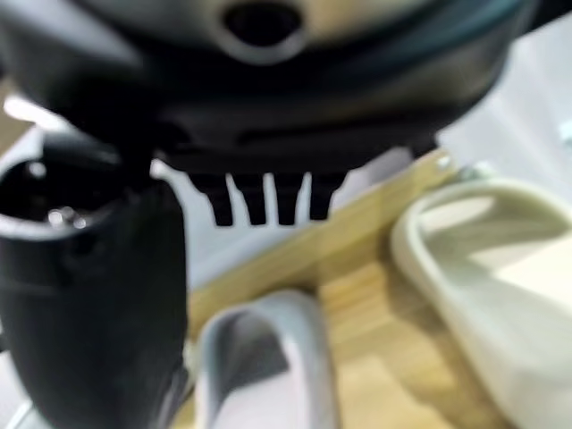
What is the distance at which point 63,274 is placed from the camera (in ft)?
0.174

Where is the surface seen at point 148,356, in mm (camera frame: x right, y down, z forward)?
(-37, 36, 73)

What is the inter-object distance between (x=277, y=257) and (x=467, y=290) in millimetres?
189

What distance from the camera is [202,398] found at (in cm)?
19.0

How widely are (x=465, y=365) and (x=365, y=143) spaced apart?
6.15 inches

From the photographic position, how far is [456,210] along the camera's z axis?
18.3cm

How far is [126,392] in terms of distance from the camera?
70 mm

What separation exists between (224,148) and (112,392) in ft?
0.220

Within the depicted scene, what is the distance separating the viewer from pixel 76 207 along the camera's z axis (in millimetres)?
62

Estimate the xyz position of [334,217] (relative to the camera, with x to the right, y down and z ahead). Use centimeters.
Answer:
(5.1, -0.5, 28.0)

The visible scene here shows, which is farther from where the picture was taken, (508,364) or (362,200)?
(362,200)

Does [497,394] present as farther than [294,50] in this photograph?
Yes

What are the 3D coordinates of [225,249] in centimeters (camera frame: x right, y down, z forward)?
(-7.7, 3.5, 34.0)

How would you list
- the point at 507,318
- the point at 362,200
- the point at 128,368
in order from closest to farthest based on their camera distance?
the point at 128,368, the point at 507,318, the point at 362,200

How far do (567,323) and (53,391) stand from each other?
0.691 ft

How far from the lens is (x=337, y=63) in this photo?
0.144 ft

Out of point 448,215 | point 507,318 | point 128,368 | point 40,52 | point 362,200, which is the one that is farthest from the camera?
point 362,200

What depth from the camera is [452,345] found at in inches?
6.38

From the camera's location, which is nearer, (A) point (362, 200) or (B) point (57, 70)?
(B) point (57, 70)

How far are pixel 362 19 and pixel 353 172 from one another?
0.276 m

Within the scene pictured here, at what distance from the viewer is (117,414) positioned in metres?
0.070

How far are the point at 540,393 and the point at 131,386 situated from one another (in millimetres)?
169

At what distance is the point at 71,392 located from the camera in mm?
64
